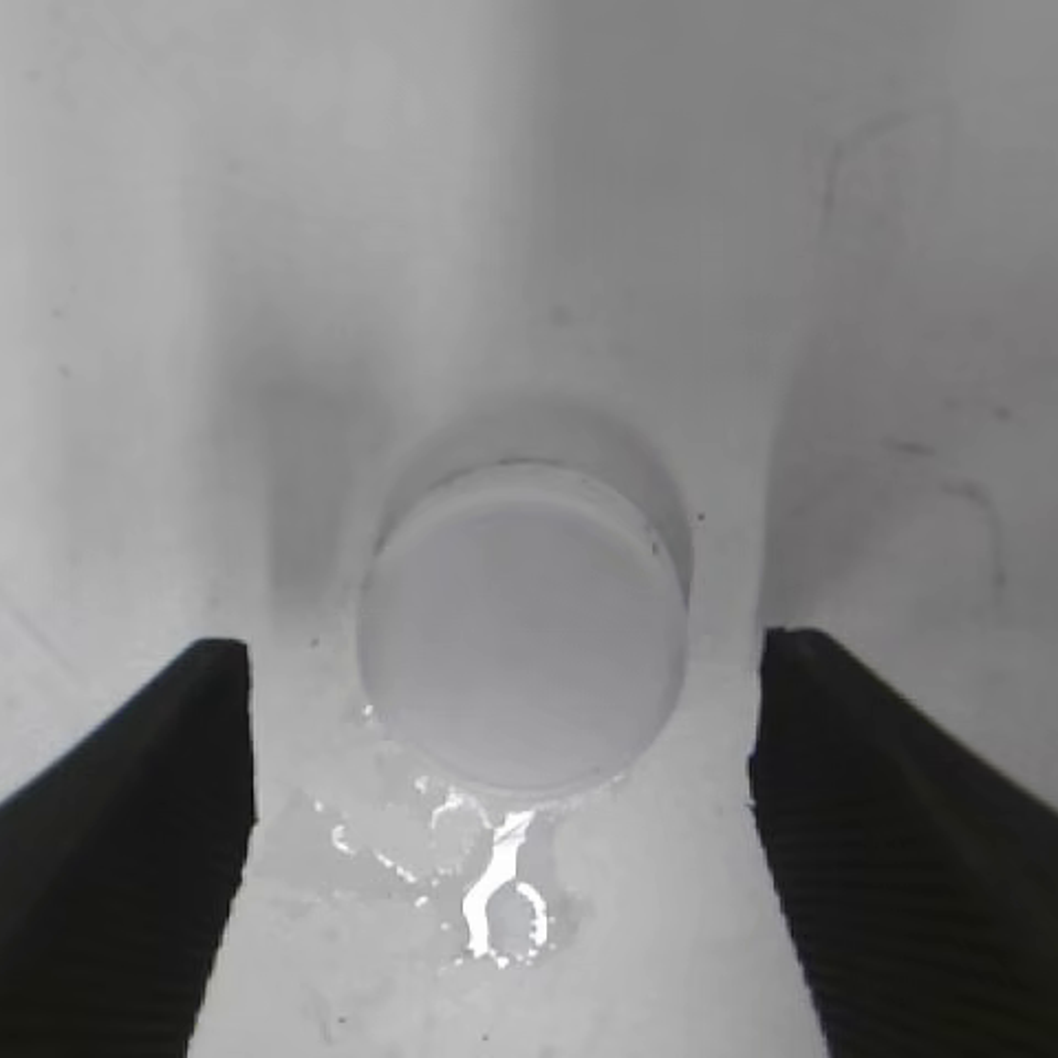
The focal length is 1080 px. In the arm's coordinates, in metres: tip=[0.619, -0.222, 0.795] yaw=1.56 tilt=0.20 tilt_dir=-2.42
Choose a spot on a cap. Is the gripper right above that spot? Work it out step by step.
Cap: at (519, 638)
Going straight down, the gripper lands at: (514, 680)
Error right in the picture ~ 0.000 m
Error up in the picture ~ 0.005 m
Picture right, in the arm's axes = (cos(yaw), sin(yaw)) = (cos(1.56), sin(1.56)) = (0.011, 1.000)
Picture up, in the arm's axes = (-sin(yaw), cos(yaw)) = (-1.000, 0.011)
Move = error right * picture right + error up * picture up = 0.000 * (0.011, 1.000) + 0.005 * (-1.000, 0.011) = (-0.005, 0.000) m
Target = tip + move = (0.619, -0.222) + (-0.005, 0.000) = (0.614, -0.222) m
Length of the move = sqrt((-0.005)**2 + 0.000**2) = 0.005 m
Lined up (within 0.02 m)? 0.005 < 0.02, so yes
